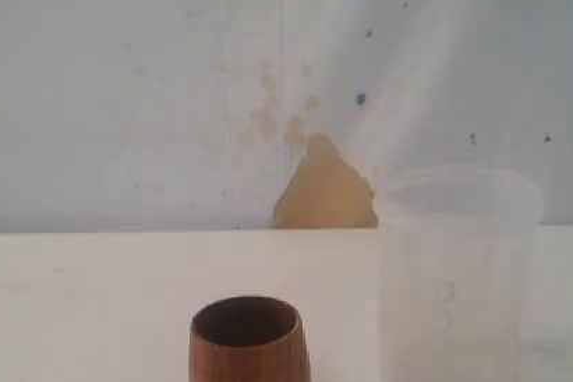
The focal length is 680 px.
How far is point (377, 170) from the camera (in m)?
0.75
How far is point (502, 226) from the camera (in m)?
0.37
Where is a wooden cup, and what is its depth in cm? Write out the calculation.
Position in the image: (248, 358)
Edges: (190, 372), (305, 351)
Apparent span = √((305 - 190)² + (372 - 351)²) = 117 px
Real span ≈ 6.6 cm
Depth = focal length · real span / apparent span = 680 · 6.6 / 117 = 38.4 cm
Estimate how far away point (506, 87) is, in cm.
69.4
